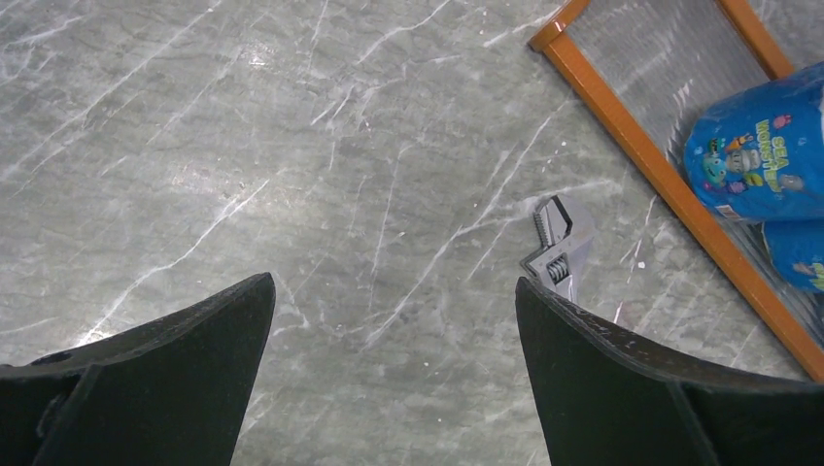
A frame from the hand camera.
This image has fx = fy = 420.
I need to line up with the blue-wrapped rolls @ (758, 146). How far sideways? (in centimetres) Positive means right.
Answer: 25
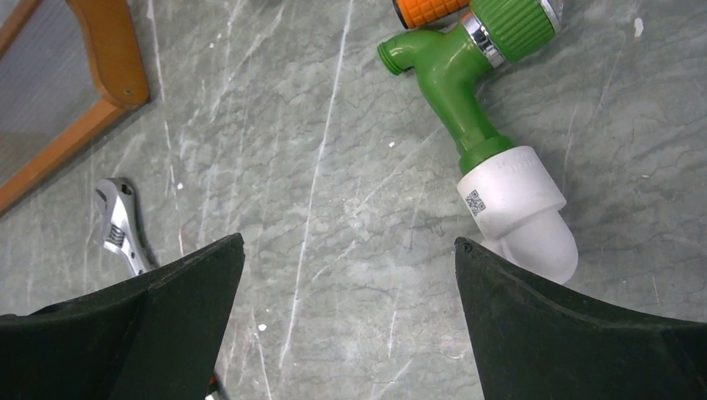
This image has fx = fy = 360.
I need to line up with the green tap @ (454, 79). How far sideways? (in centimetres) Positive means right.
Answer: 5
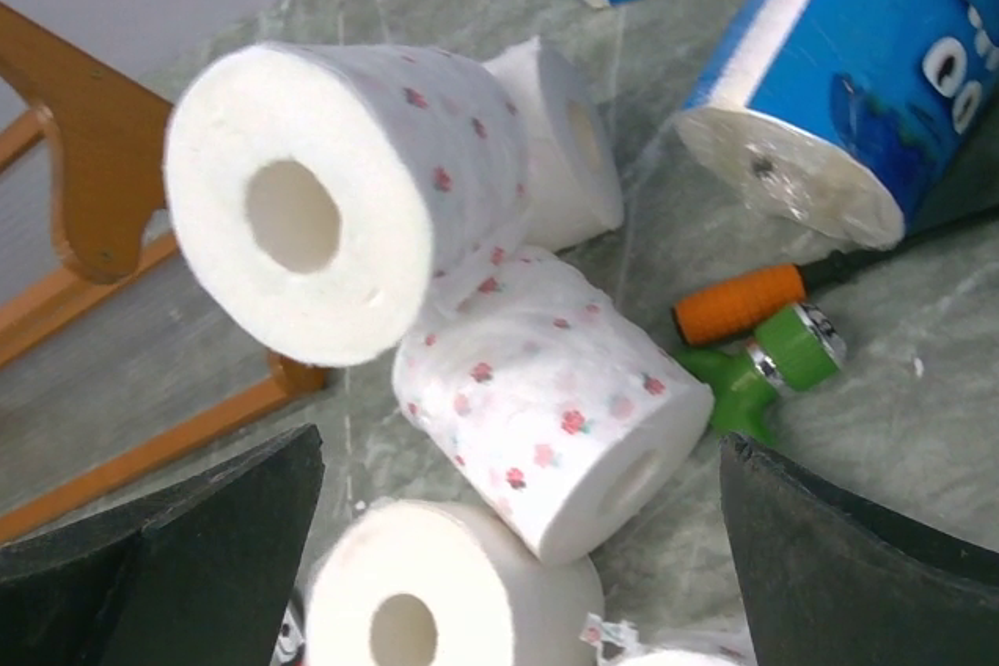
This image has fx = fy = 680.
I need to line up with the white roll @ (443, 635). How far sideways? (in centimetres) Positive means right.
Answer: -3
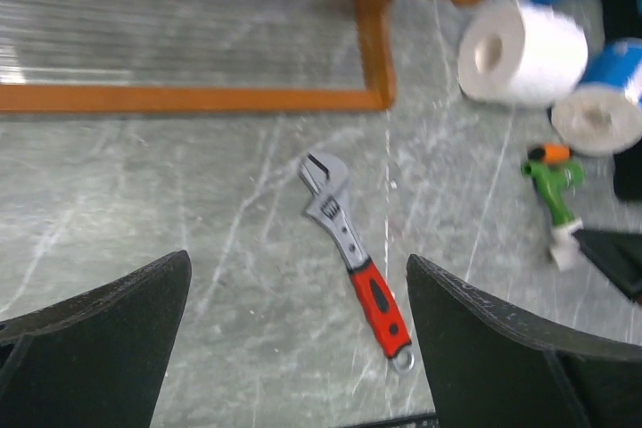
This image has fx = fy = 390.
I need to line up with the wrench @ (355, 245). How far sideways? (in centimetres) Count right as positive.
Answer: 5
